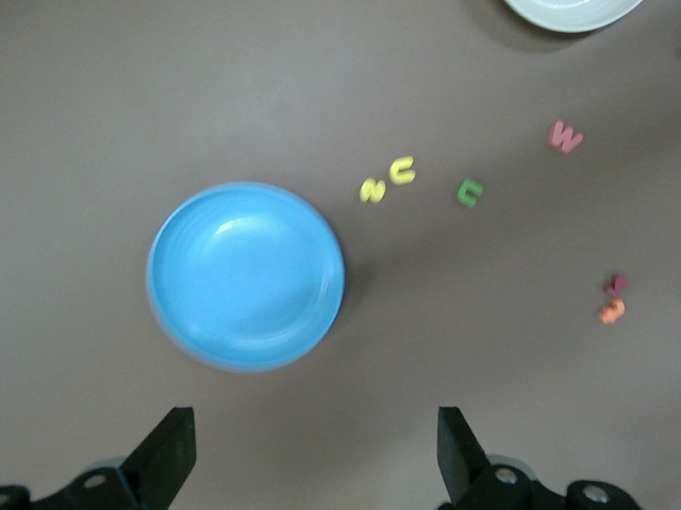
Question: Of the two, point 35,148 and point 352,384, which is closest to the camera? Tell me briefly.
Answer: That's point 35,148.

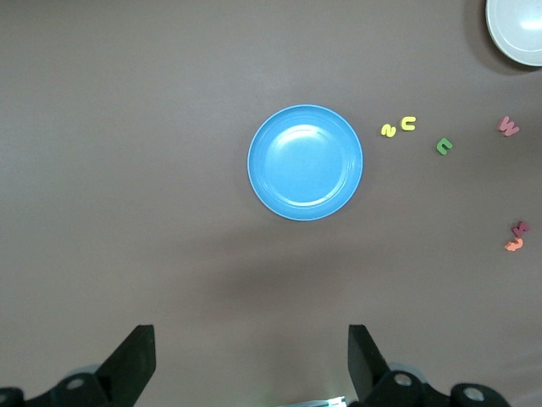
Question: Of the two, point 58,345 and point 17,43, which is closest to the camera? Tell me briefly.
Answer: That's point 17,43.

